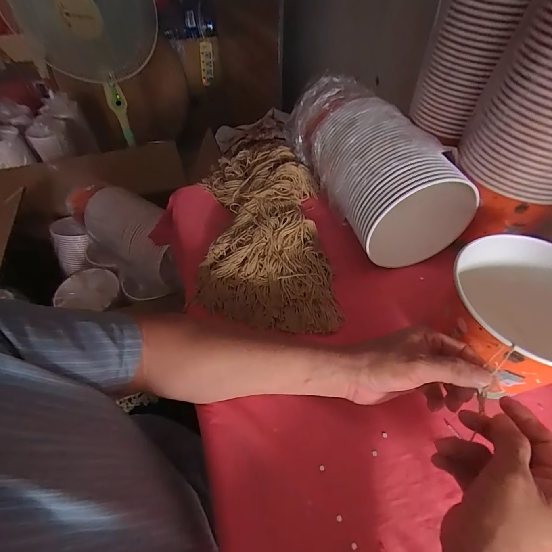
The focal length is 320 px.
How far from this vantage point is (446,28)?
464mm

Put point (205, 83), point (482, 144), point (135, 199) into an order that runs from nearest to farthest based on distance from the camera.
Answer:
point (482, 144) → point (135, 199) → point (205, 83)

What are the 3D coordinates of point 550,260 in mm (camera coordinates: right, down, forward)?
(321, -18, 373)

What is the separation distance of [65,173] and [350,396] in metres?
1.12

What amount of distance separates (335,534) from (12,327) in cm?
34.3

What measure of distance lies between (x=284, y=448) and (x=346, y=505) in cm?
8.1

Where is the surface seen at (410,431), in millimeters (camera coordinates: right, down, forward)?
(153, 176, 363)

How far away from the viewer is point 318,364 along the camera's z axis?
335 mm

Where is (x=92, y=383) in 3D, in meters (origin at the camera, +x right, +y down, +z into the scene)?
(-0.177, 0.104, 0.308)

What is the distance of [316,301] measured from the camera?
1.486 feet

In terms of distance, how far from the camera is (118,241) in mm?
843

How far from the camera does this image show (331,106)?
564mm

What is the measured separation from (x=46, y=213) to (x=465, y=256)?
4.045 feet

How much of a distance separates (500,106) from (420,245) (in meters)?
0.21

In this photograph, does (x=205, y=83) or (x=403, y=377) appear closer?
(x=403, y=377)

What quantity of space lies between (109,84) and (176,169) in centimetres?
36.3

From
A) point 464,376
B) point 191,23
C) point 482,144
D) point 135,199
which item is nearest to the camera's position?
point 464,376

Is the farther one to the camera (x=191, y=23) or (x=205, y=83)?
(x=205, y=83)

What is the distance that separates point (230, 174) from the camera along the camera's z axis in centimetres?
61.3

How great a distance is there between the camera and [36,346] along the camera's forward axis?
0.848 ft

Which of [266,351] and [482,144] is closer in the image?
[266,351]

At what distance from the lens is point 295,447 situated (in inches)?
14.20

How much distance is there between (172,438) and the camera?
51.8 cm
